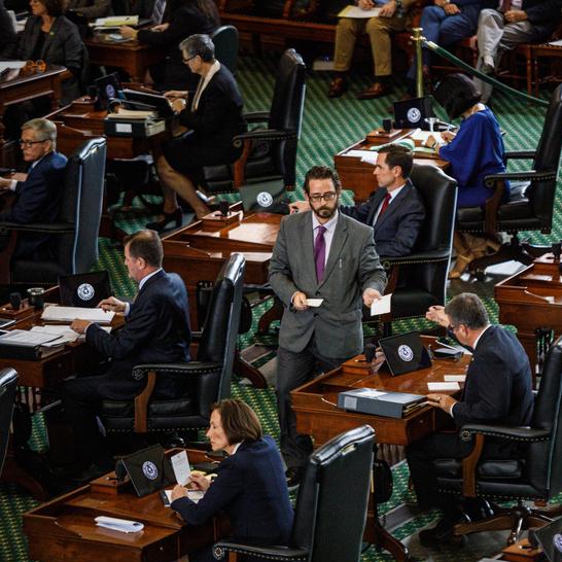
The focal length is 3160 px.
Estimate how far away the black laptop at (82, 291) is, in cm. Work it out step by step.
Edges: (58, 288), (111, 289)
Real size ≈ 25.4 cm
Size in the image = √((111 - 58)² + (289 - 288)²) = 53 px
Distance = focal length · real size / size in the image = 3160 · 25.4 / 53 = 1514.4 cm
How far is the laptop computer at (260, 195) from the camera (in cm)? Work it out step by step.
Edges: (239, 197), (288, 197)
Real size ≈ 27.1 cm
Size in the image = 288 - 239 = 49 px
Distance = focal length · real size / size in the image = 3160 · 27.1 / 49 = 1747.7 cm
